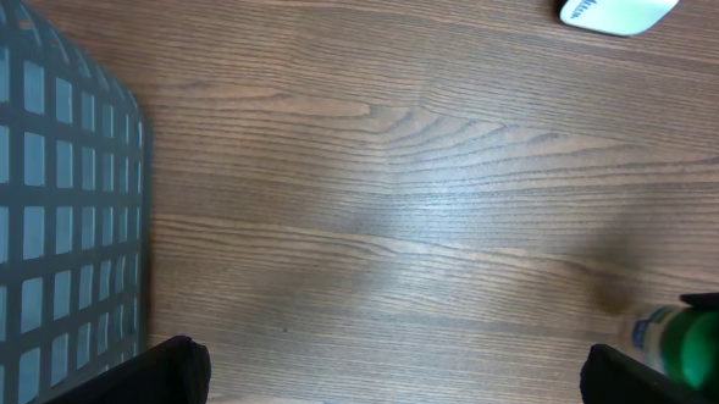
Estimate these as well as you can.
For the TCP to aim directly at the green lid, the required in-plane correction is 21.3 cm right and 13.4 cm down.
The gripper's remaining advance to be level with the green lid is 12.5 cm.
